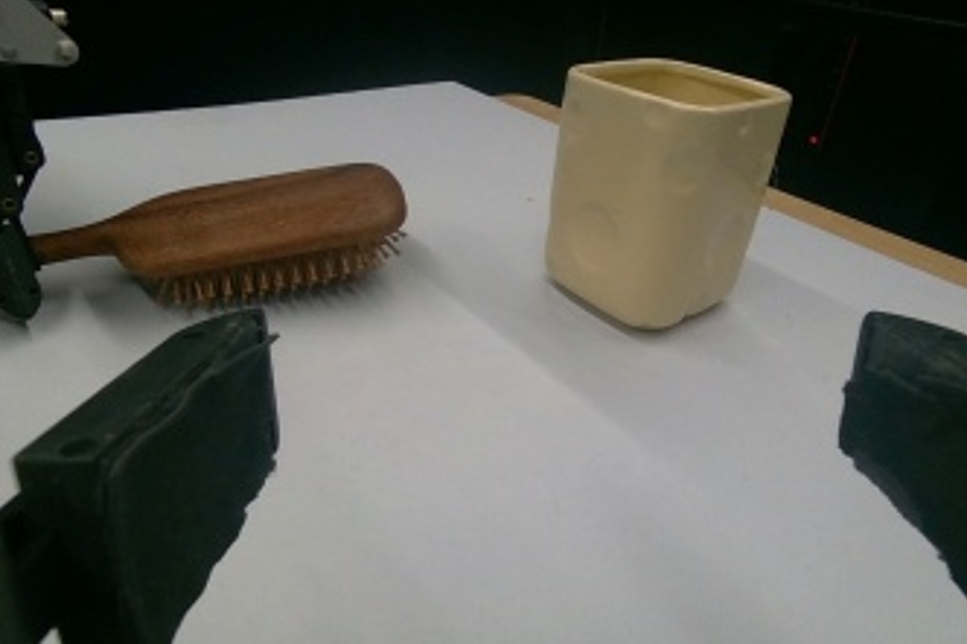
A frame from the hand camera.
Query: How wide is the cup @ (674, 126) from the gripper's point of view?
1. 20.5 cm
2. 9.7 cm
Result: 2.
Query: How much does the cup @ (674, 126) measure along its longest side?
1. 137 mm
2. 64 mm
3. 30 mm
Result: 1.
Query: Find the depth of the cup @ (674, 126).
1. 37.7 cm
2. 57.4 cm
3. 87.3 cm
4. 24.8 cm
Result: 4.
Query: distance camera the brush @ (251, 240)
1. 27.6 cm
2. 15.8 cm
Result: 1.
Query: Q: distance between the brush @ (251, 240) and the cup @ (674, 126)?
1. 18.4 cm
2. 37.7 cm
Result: 1.
